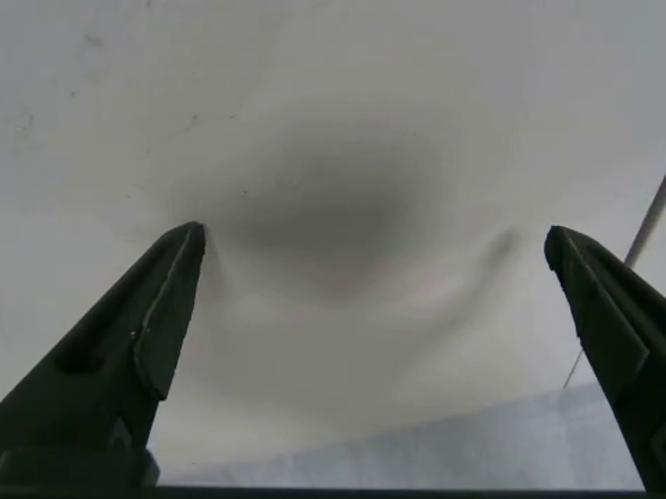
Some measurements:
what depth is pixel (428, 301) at I'd estimate 21.8 cm.
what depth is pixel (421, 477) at I'd estimate 54.2 cm.
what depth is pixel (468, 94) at I'd estimate 12.0 cm.
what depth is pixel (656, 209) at I'd estimate 18.0 cm.
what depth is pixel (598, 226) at I'd estimate 18.3 cm.
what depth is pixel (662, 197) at I'd estimate 17.3 cm.
